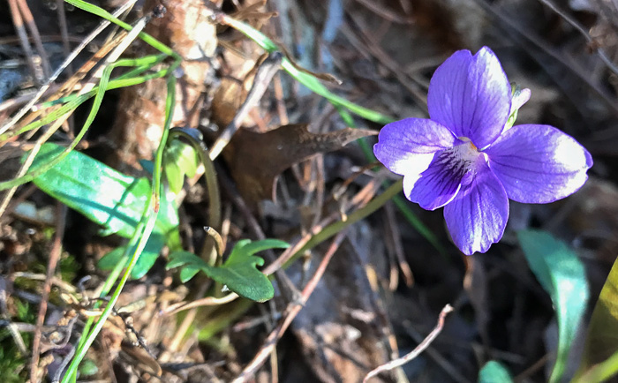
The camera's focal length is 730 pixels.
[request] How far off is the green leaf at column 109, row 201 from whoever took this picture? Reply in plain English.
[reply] Looking through the camera, the green leaf at column 109, row 201 is about 10.7cm away.
